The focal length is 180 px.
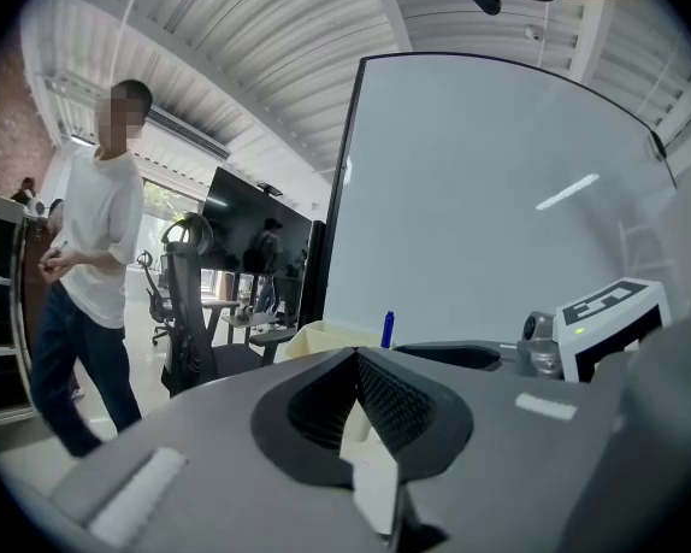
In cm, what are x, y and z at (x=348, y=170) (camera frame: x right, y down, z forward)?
(0.5, -19.9, 30.8)

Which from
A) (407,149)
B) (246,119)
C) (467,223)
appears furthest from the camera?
(246,119)

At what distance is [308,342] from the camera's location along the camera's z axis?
0.793 ft

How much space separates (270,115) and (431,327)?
2.737 m

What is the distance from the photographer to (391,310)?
26.4 cm

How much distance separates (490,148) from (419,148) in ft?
0.442

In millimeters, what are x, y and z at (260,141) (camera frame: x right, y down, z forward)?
(-1317, -2035, 2214)

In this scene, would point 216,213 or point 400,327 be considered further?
point 216,213

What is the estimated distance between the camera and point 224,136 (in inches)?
80.65

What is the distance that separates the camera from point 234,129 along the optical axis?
6.304 feet

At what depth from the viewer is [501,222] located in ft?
0.721

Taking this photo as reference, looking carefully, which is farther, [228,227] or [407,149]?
[228,227]

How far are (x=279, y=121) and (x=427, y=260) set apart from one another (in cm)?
270.2

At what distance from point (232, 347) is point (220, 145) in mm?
2824

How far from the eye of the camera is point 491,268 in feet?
0.728

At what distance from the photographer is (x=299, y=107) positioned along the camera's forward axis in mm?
1600

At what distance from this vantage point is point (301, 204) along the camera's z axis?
387.7cm

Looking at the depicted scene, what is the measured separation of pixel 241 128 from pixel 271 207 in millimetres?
1765

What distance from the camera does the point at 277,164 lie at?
280.6 centimetres

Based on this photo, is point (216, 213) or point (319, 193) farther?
point (319, 193)

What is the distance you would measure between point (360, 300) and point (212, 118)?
3.179 meters

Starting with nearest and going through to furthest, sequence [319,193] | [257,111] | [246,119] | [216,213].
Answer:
[216,213], [257,111], [246,119], [319,193]

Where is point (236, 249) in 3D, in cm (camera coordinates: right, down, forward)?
(-83.8, -19.5, 127.3)
